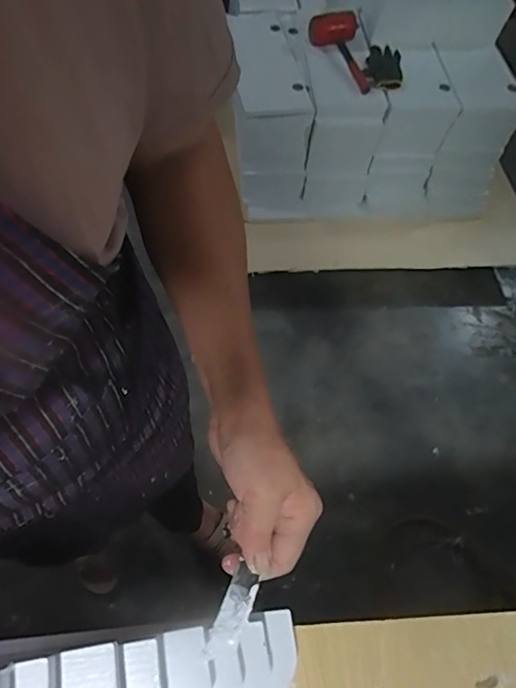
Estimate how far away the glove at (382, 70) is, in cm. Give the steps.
Opposite edges: (388, 45), (387, 89)
True span ~ 13.1 cm
Span in the image = sqrt((388 - 387)**2 + (89 - 45)**2) = 44 px
Focal length ~ 480 px
Distance from the camera = focal length * true span / span in the image = 480 * 13.1 / 44 = 142.9 cm
